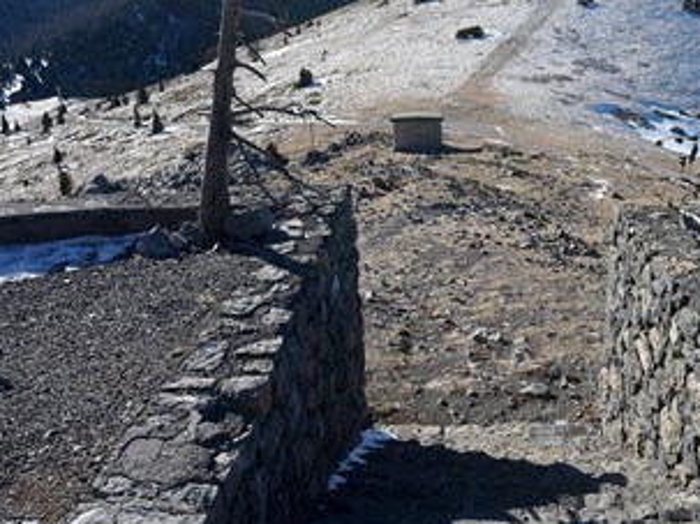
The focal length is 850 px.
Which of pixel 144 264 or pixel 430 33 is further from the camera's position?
pixel 430 33

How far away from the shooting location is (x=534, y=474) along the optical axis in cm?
756

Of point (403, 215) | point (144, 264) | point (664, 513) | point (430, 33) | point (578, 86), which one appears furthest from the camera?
point (430, 33)

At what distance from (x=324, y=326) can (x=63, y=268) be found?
8.45 ft

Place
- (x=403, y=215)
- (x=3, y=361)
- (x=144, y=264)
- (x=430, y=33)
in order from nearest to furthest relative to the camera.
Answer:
(x=3, y=361) → (x=144, y=264) → (x=403, y=215) → (x=430, y=33)

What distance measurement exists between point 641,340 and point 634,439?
101 cm

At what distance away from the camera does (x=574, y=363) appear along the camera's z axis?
10644 millimetres

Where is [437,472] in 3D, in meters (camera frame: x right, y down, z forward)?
(0.82, 1.86, 7.71)

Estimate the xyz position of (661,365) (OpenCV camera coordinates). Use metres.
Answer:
(2.95, 0.99, 7.73)

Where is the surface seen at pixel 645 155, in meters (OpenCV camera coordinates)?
(7.35, -2.63, 20.04)

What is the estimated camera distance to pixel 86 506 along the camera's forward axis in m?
4.74

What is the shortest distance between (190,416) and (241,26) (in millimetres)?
4608

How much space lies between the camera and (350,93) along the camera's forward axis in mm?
25949

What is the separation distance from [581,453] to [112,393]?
181 inches

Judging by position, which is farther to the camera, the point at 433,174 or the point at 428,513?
the point at 433,174

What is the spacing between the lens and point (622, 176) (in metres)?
17.8

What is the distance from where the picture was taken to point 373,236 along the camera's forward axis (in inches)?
573

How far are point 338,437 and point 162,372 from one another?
2505 mm

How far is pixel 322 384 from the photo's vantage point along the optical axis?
7838mm

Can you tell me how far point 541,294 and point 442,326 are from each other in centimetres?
181

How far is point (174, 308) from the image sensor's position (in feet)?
24.8

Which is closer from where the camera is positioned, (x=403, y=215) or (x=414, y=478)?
(x=414, y=478)

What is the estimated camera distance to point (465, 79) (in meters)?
26.3
